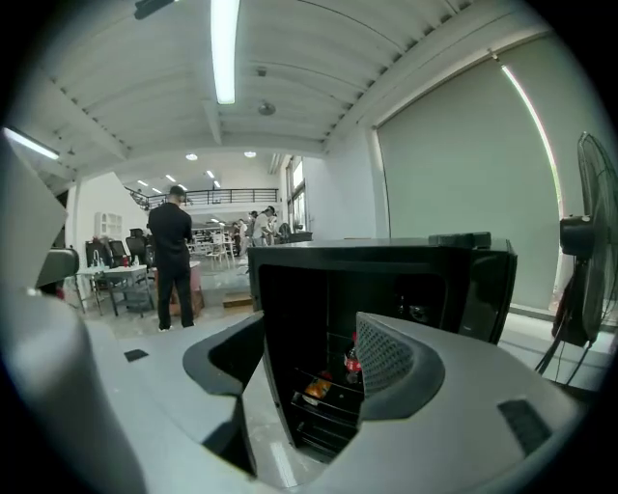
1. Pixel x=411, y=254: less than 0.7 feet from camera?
yep
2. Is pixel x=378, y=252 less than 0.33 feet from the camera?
nope
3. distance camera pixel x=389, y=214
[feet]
5.8 feet
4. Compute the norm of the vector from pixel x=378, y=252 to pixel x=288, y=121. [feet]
8.8 feet
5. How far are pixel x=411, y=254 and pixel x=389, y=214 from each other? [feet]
6.3 feet
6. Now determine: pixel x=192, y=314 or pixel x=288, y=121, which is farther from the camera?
pixel x=288, y=121
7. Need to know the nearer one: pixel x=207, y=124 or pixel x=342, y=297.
pixel x=342, y=297
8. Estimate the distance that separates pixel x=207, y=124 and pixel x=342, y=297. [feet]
9.6 feet
